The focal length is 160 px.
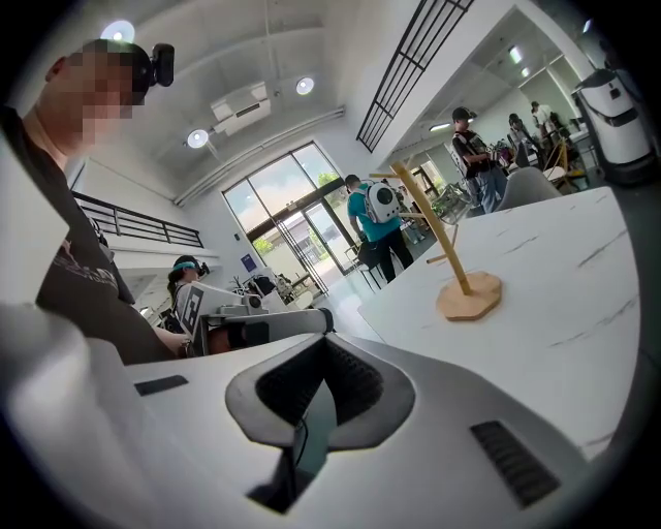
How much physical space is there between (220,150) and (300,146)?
243.8cm

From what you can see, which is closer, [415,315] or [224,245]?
[415,315]

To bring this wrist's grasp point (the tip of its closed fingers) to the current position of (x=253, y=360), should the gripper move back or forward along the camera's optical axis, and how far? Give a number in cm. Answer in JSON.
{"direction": "back", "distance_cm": 4.0}

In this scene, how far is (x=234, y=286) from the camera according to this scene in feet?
12.944

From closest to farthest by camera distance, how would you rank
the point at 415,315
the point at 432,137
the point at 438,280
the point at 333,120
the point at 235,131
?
the point at 415,315 < the point at 438,280 < the point at 235,131 < the point at 432,137 < the point at 333,120

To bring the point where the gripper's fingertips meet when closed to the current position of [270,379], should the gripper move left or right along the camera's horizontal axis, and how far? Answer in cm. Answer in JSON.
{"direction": "left", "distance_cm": 2.0}

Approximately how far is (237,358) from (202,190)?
5559 millimetres

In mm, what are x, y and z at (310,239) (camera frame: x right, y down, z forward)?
(-530, -595, 4562)

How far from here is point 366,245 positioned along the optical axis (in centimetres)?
197.9

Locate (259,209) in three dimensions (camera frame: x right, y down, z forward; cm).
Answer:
(-202.9, -148.4, 429.6)

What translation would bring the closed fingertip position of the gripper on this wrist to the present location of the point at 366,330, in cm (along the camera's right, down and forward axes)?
(47.7, 82.8, 171.0)

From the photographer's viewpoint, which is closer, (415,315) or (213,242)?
(415,315)

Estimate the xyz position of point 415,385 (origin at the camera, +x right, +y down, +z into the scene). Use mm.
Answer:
(32, 47, 44)

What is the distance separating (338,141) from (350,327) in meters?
5.431

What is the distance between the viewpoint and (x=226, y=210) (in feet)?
13.169

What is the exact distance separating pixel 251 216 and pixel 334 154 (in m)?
3.226

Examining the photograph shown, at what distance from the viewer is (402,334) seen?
1.108ft

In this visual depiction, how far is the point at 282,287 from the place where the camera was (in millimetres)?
4022

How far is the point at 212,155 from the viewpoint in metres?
3.485

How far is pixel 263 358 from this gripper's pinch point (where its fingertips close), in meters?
0.046

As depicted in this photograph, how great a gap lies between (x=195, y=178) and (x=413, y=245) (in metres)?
6.242

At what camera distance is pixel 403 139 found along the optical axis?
345.4 cm

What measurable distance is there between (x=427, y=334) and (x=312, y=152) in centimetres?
570.7

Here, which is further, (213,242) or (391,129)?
(213,242)

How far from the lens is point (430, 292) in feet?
1.306

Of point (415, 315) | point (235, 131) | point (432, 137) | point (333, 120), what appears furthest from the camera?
point (333, 120)

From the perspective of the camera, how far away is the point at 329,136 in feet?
14.524
